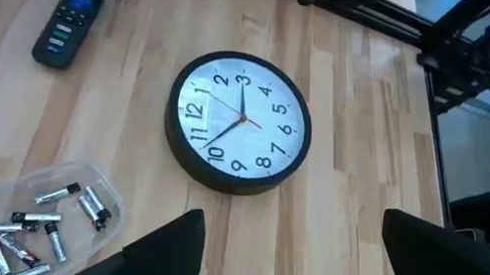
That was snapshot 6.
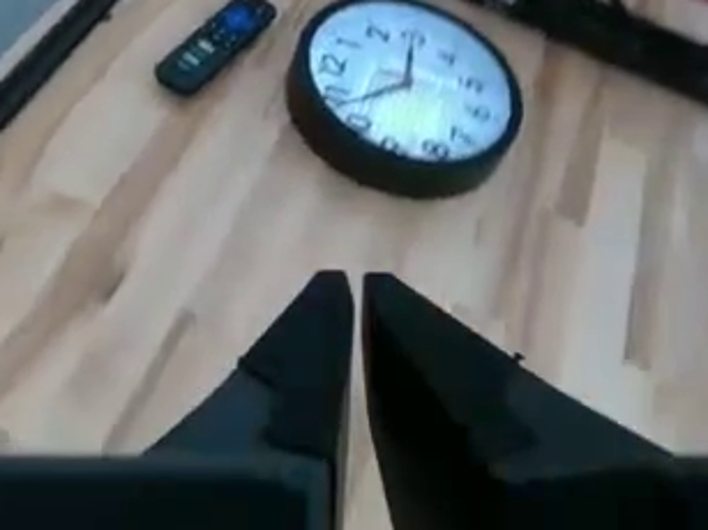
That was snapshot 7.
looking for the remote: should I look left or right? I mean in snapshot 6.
Left.
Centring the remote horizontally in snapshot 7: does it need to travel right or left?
Right.
